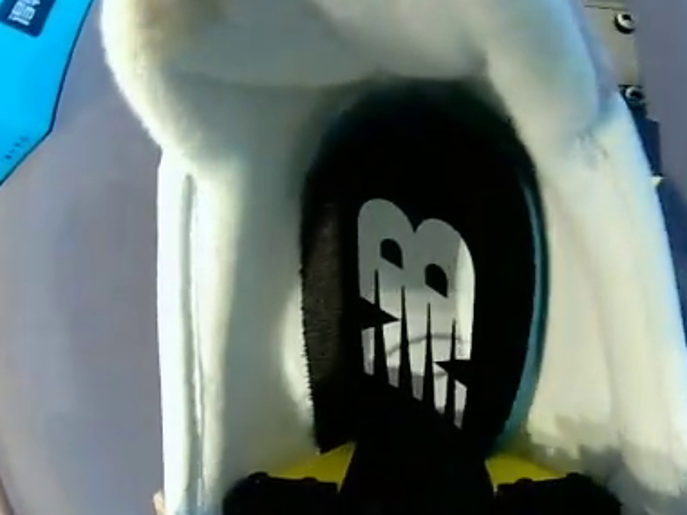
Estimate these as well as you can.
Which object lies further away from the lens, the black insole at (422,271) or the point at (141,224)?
point at (141,224)
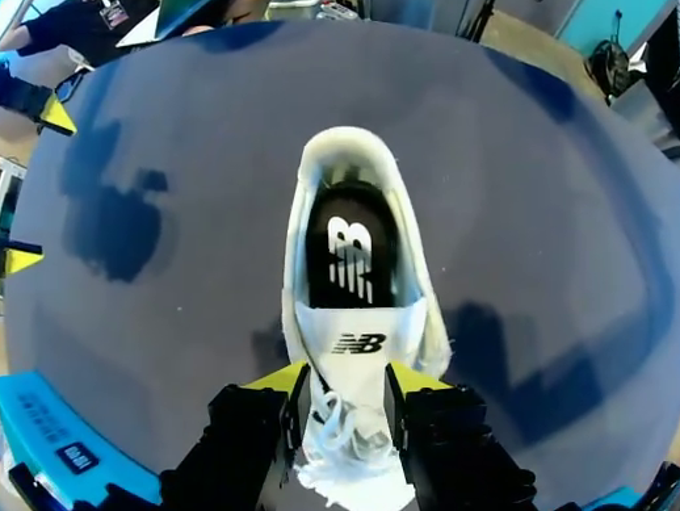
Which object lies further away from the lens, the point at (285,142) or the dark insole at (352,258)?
point at (285,142)
